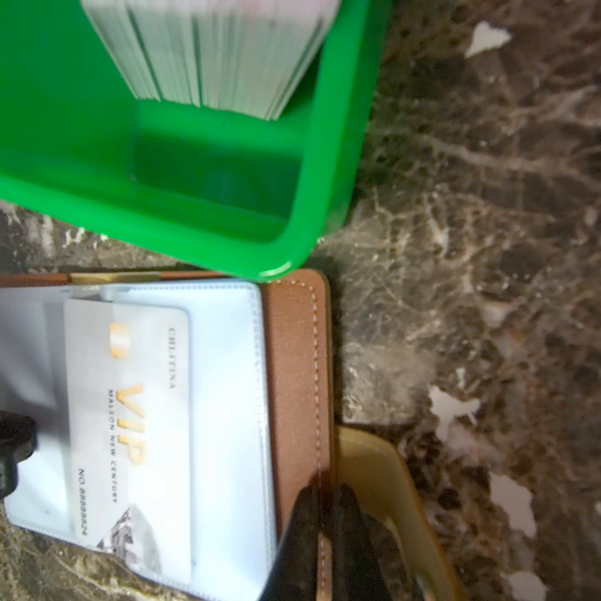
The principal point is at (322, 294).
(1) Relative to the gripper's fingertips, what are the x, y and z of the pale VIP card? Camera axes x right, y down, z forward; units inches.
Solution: (-2.5, -1.6, 0.7)
